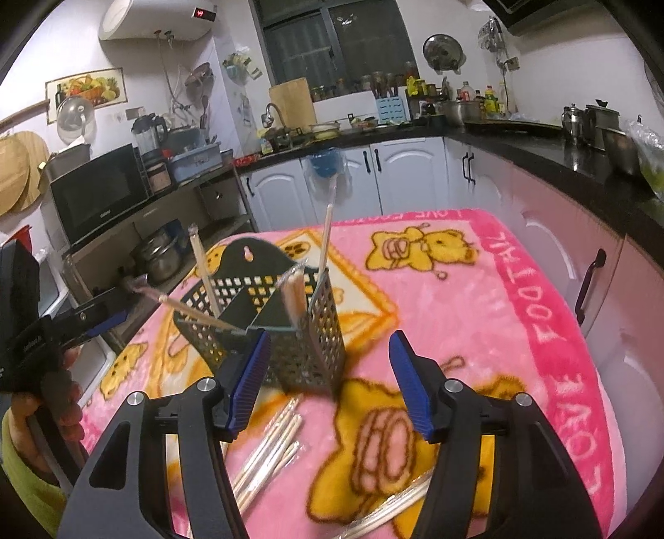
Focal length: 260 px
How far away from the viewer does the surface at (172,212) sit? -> 138.0 centimetres
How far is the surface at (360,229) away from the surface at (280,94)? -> 167.5 centimetres
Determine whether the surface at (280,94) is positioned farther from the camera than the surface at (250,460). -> Yes
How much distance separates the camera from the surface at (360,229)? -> 59.9 centimetres
